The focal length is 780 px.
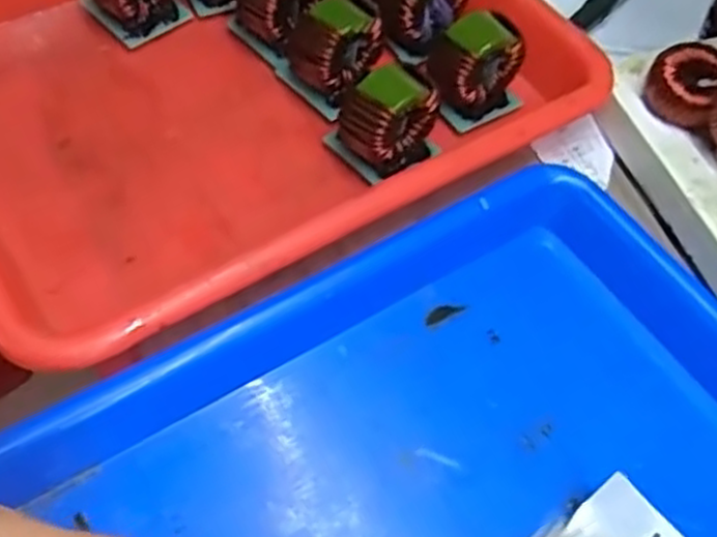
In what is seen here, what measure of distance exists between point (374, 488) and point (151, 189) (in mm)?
188

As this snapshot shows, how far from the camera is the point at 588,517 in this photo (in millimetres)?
308

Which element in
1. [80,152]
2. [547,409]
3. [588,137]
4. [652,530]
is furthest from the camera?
[588,137]

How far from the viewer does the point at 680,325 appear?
0.36 m

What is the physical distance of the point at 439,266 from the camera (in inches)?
14.61

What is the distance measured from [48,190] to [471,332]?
21.7 centimetres

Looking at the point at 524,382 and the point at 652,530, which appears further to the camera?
the point at 524,382

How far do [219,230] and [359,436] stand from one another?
129 mm

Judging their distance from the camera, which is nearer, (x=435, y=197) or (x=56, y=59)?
(x=435, y=197)

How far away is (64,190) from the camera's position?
385mm

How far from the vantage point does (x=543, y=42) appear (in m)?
0.45

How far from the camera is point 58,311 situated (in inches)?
13.48

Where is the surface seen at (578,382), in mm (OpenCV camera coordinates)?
(100, 52, 356)

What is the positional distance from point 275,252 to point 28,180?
0.14m

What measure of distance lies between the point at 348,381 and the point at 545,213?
0.430 ft

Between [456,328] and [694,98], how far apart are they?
17.2 centimetres

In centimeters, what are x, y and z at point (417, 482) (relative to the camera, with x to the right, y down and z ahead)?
(2.4, 8.9, 32.0)

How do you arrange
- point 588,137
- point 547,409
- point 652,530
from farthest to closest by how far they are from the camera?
point 588,137 > point 547,409 > point 652,530

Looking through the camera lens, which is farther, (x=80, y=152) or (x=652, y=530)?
(x=80, y=152)

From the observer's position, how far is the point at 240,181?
40.7 cm

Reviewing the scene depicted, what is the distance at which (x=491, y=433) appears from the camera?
338mm

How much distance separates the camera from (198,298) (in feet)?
1.06

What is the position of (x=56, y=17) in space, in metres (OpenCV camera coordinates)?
(-0.173, -0.144, 0.455)
